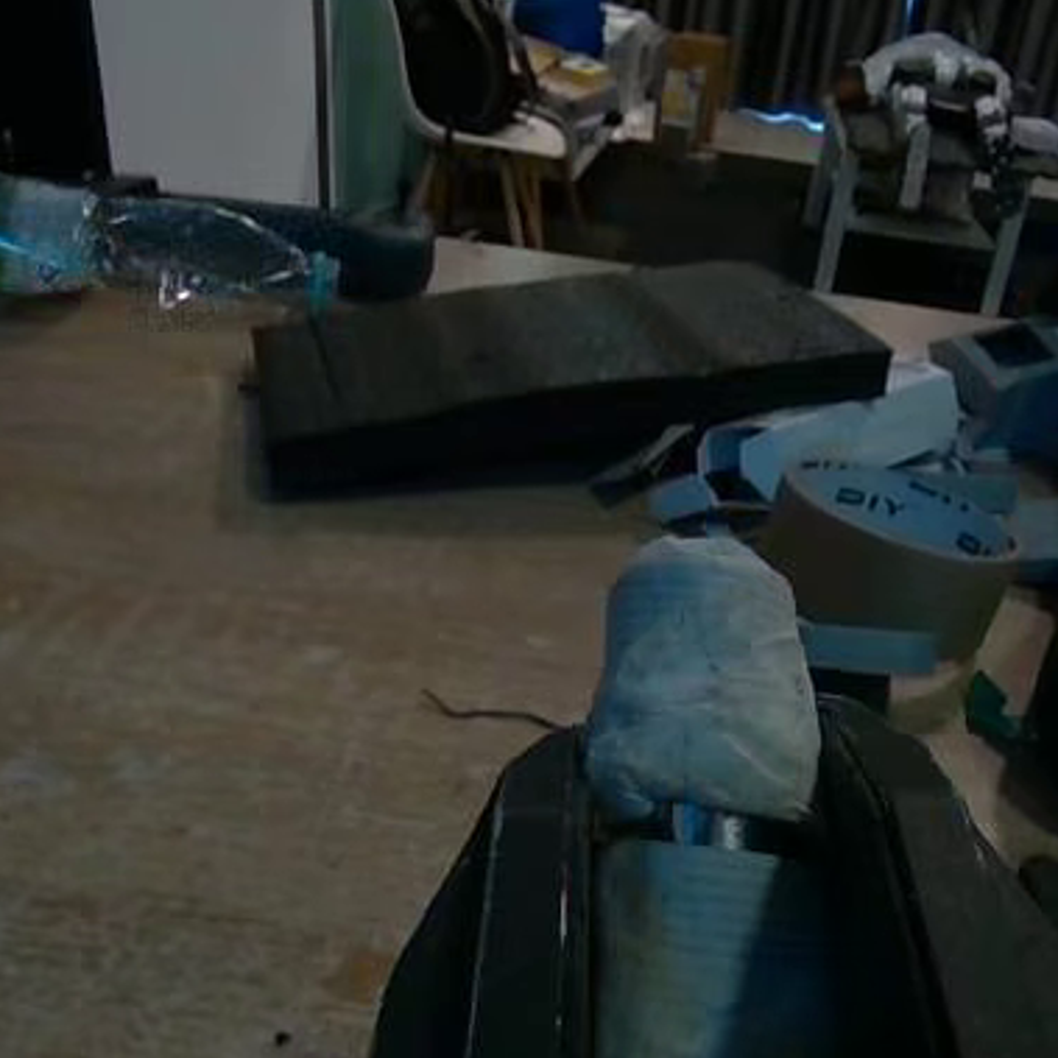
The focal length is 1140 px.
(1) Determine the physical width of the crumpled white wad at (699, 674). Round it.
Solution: 2 centimetres
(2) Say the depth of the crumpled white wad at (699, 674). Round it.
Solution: 10 centimetres
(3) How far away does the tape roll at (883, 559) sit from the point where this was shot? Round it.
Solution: 30 centimetres
